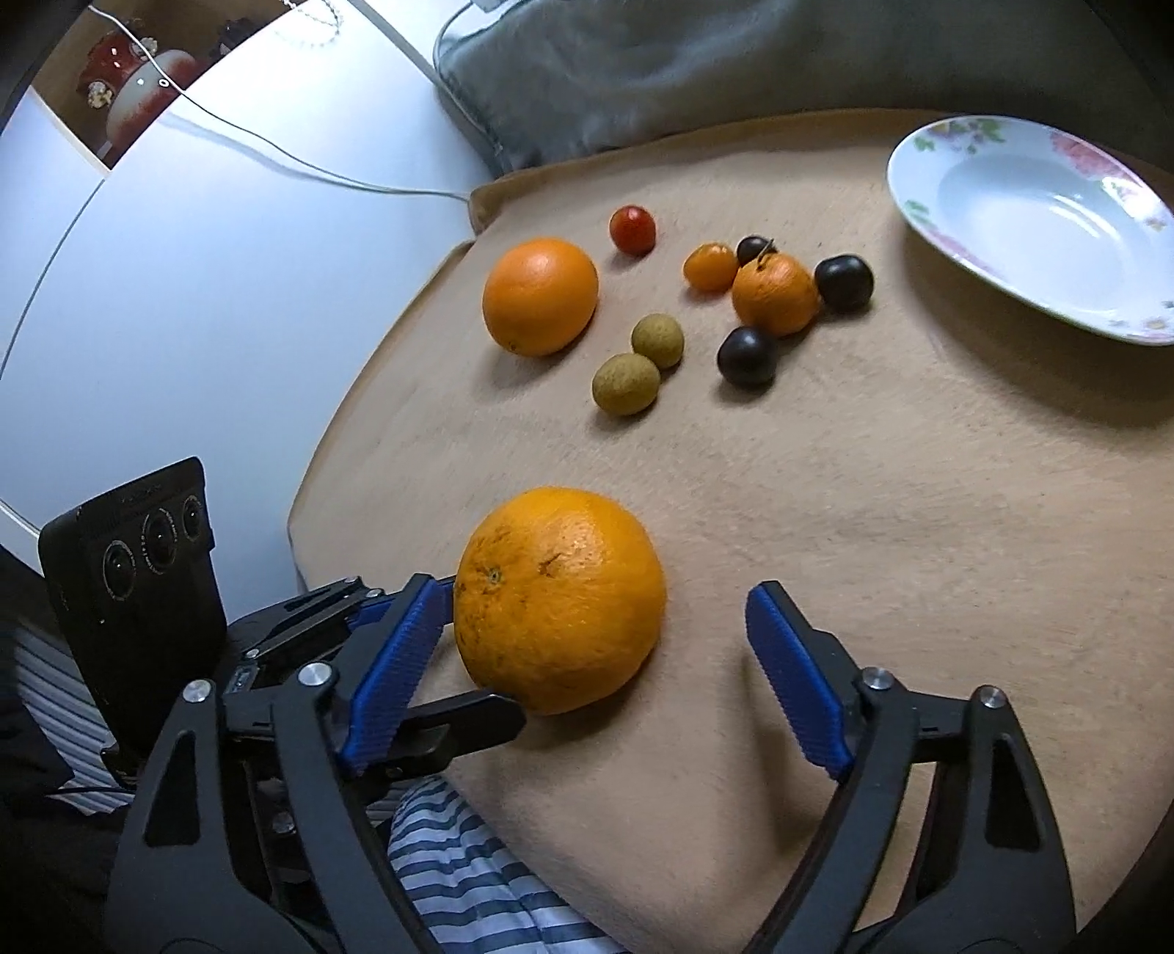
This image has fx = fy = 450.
- How wide is the large speckled orange from the gripper's point of view? No need to be exact.
- approximately 0.06 m
- distance camera the large speckled orange
No need to be exact.
- approximately 0.11 m
